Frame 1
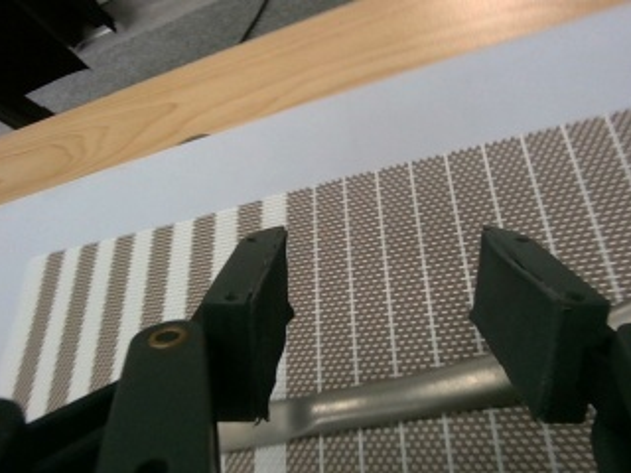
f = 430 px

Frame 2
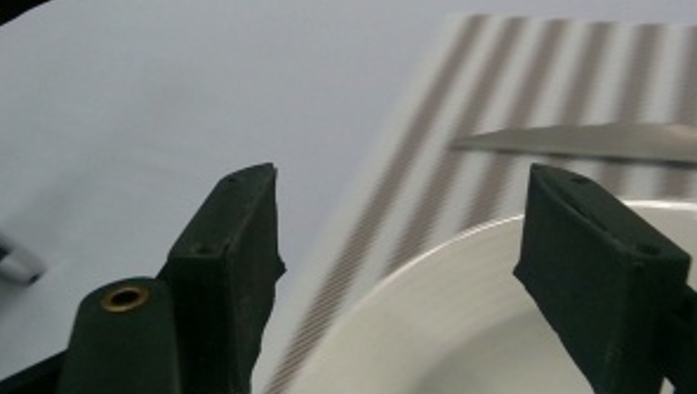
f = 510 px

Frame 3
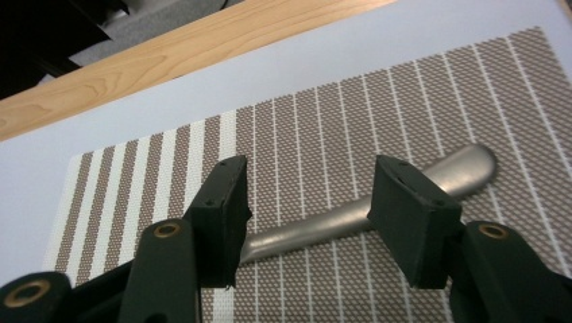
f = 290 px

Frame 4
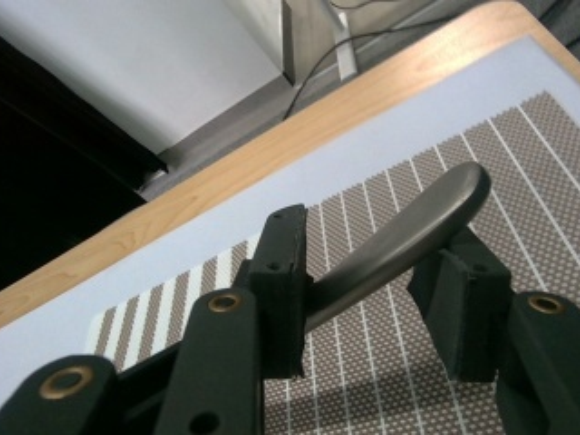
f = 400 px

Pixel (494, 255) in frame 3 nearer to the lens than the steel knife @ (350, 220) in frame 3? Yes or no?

Yes.

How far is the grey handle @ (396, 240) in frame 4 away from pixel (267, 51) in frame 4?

~1660 mm.

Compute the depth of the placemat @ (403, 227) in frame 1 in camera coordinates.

~148 mm.

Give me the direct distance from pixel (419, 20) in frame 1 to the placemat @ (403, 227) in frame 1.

~121 mm.

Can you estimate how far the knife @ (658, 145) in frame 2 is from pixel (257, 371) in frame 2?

~189 mm.

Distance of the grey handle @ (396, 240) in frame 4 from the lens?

~86 mm.

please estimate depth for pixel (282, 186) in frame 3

~150 mm.

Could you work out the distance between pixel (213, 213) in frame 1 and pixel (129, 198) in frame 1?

~57 mm.

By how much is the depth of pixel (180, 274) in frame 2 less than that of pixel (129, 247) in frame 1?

132 mm.

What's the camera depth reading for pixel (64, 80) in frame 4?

~1670 mm.

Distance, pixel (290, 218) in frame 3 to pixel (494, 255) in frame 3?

~93 mm.

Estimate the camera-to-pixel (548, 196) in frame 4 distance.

~137 mm.

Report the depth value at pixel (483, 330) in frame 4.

~73 mm.

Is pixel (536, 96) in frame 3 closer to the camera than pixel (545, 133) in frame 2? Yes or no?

Yes.

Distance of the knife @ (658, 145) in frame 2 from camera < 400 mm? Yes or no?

Yes.

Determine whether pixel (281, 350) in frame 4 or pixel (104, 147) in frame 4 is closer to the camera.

Pixel (281, 350) in frame 4.

